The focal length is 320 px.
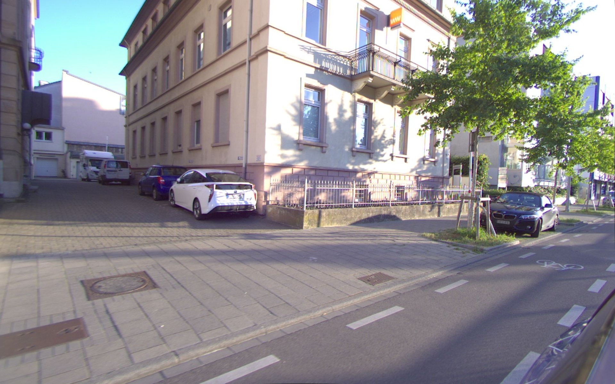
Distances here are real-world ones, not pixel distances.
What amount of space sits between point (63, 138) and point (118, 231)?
4719 centimetres

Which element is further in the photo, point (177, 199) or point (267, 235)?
point (177, 199)

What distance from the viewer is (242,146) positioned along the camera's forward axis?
1179cm

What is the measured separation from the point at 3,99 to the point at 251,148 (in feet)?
26.7

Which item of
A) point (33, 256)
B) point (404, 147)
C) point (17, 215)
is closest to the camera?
point (33, 256)

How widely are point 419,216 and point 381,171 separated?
8.77ft

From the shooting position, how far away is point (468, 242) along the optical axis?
8.15 m

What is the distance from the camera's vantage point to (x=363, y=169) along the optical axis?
13633mm

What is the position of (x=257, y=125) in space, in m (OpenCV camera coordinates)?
(-1.58, -2.07, 10.84)

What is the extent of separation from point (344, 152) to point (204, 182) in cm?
591

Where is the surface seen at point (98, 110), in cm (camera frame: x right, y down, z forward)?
(-3013, -1105, 4679)

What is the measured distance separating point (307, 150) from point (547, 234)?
8.59m

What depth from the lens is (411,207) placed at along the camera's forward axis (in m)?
12.5

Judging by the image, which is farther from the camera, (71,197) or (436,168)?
(436,168)

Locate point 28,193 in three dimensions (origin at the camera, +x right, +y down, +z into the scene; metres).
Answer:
(-10.92, 0.21, 12.64)

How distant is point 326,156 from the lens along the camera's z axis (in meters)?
12.3

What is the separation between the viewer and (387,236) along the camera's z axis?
8.29 metres

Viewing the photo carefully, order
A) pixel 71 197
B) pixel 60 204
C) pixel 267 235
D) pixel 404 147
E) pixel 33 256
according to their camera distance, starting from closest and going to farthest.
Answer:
pixel 33 256 < pixel 267 235 < pixel 60 204 < pixel 71 197 < pixel 404 147

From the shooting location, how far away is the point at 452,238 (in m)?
8.44

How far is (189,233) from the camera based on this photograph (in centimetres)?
748

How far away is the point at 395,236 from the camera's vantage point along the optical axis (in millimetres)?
8299

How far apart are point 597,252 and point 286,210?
319 inches

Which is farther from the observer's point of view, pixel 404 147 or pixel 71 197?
pixel 404 147
